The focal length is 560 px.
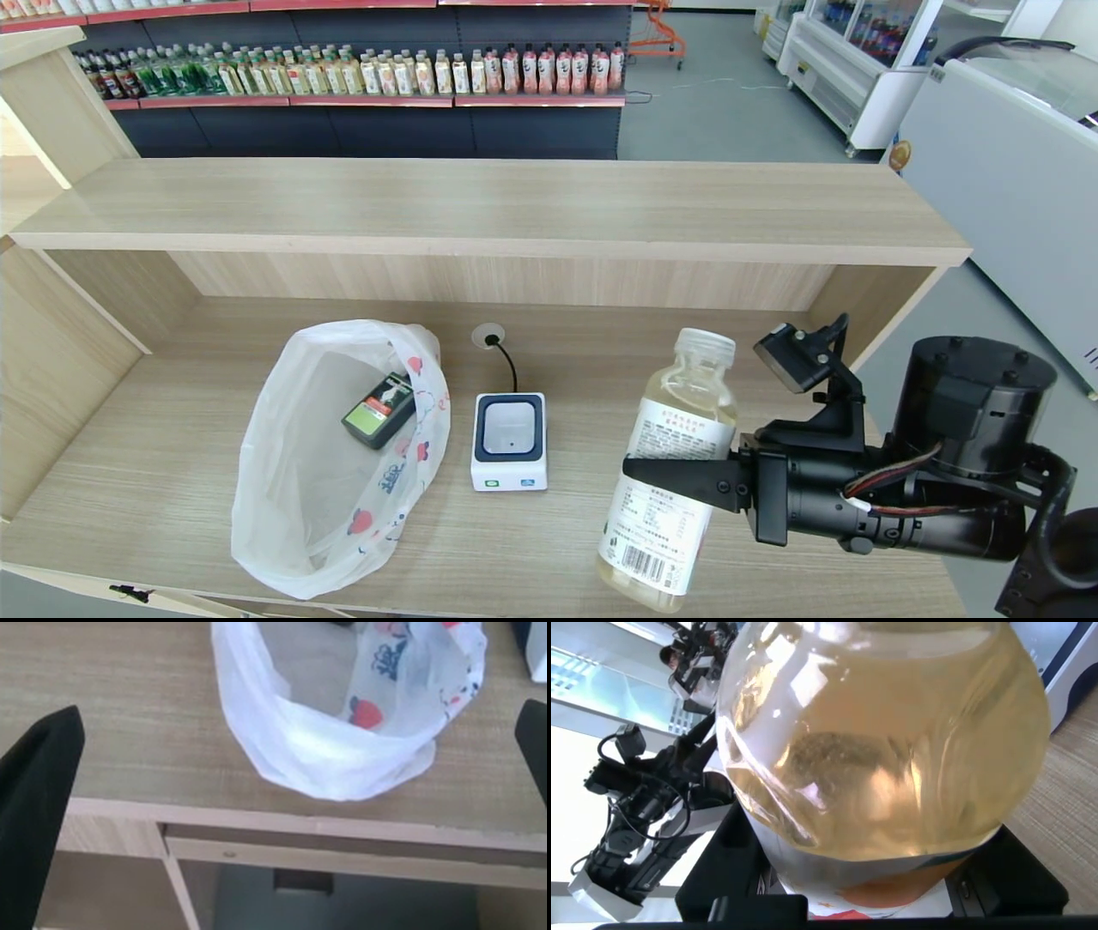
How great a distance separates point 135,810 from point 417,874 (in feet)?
0.87

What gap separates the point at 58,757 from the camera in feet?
0.38

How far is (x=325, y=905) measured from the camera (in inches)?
43.52

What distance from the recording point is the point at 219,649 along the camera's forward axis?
38.0cm

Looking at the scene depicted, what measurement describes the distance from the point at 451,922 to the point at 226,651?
0.90 metres

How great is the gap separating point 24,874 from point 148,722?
0.34m

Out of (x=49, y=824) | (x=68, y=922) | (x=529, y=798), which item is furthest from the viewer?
(x=68, y=922)

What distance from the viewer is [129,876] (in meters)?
0.98

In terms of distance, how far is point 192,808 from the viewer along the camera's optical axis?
39.3cm

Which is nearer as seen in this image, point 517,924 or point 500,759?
point 500,759

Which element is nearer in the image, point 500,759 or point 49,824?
point 49,824

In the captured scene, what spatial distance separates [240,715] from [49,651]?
0.20 m

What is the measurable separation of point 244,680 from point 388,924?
34.01 inches

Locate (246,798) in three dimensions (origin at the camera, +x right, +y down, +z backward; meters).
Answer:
(-0.019, 0.016, -0.396)

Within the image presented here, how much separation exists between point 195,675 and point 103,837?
0.552 feet

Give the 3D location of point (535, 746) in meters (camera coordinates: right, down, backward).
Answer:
(0.057, -0.007, -0.126)

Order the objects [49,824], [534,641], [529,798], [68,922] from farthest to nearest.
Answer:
[68,922] > [534,641] > [529,798] > [49,824]

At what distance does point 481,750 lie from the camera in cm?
43.0

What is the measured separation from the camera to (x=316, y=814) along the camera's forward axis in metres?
0.40

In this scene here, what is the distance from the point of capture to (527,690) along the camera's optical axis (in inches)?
18.23

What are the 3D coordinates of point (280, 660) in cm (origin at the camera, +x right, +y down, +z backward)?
(0.6, -9.5, -45.9)

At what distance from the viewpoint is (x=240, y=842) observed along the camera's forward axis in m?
0.48

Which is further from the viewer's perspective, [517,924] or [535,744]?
[517,924]
